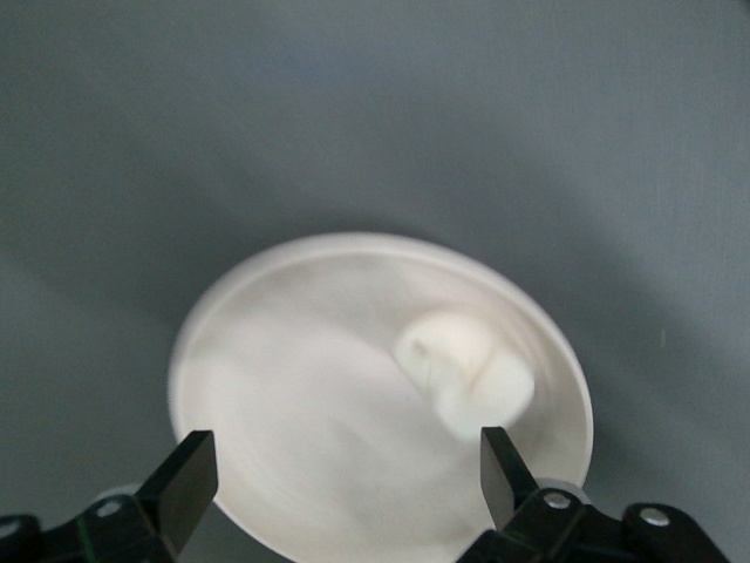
fingertip-to-small off-white bun at (454, 357) lateral offset:
Right 2 inches
Wrist image vertical direction from the tool axis for the small off-white bun at (454, 357):
Up
TCP to the small off-white bun at (454, 357) along tool axis:
2 inches
